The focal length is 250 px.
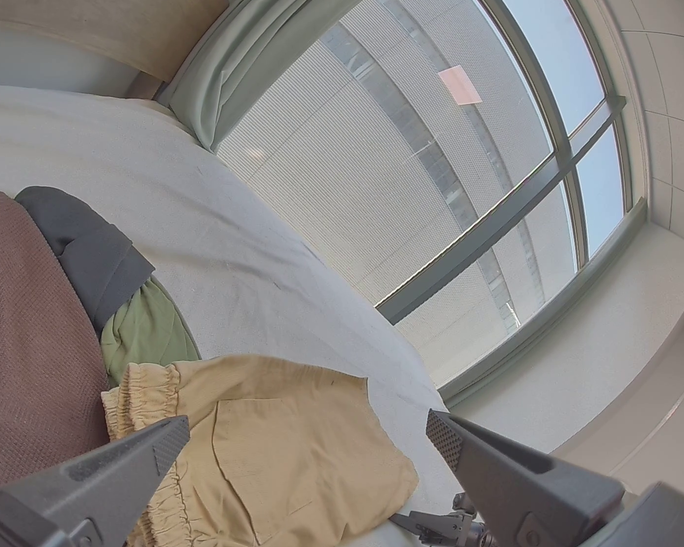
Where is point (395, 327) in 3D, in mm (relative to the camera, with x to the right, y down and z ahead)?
(345, 337, 1591)

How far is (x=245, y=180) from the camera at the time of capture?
105.5 cm

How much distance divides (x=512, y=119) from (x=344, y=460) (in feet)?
5.827

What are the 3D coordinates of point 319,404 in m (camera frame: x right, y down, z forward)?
(-0.030, 0.194, 0.347)

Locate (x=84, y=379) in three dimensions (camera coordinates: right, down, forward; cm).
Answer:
(-16.8, 6.9, 10.6)

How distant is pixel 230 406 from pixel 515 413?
2.212 m

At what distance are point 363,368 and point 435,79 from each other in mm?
1327

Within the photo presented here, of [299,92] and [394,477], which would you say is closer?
[394,477]

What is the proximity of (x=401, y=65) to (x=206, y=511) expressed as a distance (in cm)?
147.8

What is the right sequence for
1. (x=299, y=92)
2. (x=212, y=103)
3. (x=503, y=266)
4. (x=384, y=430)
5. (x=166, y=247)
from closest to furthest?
(x=166, y=247) < (x=384, y=430) < (x=212, y=103) < (x=299, y=92) < (x=503, y=266)

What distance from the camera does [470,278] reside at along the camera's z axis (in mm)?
1561

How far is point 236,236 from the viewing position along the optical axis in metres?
0.523

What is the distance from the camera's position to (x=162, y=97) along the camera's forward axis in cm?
69.5

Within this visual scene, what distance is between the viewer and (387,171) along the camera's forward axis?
1.221m

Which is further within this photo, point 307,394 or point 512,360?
point 512,360

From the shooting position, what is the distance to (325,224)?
1261mm

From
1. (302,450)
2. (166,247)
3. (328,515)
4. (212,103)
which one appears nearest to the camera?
(328,515)

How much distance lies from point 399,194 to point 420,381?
3.024 ft

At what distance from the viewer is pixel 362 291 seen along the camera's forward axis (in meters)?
1.512

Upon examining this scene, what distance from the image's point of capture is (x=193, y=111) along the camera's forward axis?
721mm

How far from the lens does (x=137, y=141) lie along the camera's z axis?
0.407 metres

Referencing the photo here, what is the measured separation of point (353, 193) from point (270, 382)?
1105 millimetres
